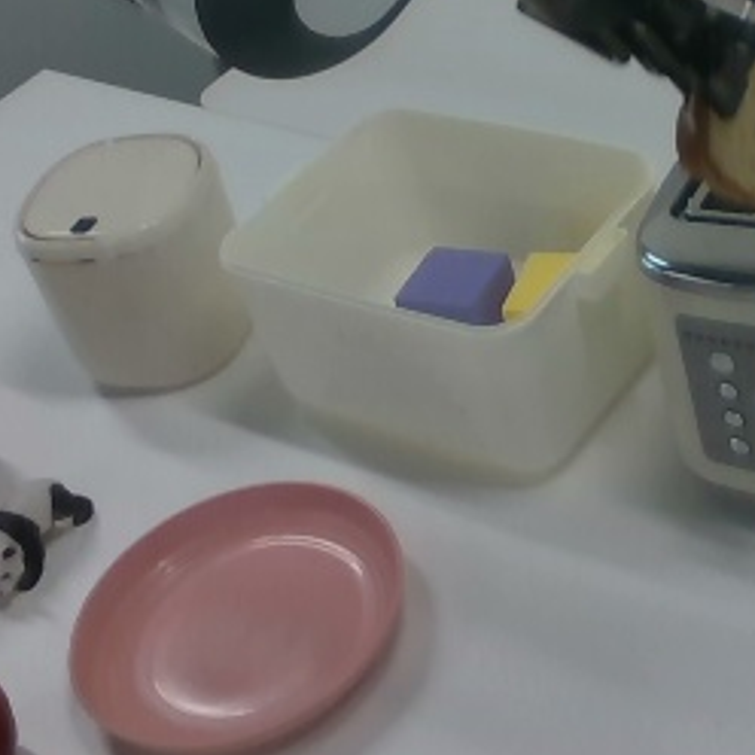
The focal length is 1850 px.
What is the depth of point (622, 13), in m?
0.747
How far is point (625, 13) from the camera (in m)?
0.747
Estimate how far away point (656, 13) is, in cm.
77.8
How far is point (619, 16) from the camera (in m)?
0.748
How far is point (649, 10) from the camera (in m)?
0.777
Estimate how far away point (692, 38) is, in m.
0.808
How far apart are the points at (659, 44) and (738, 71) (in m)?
0.037
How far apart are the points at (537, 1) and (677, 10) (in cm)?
6.1
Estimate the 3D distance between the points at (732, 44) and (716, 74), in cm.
4.1
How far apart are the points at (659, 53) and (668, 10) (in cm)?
3.7
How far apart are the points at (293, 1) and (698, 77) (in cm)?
27.3
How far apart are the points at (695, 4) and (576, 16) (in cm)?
5.2
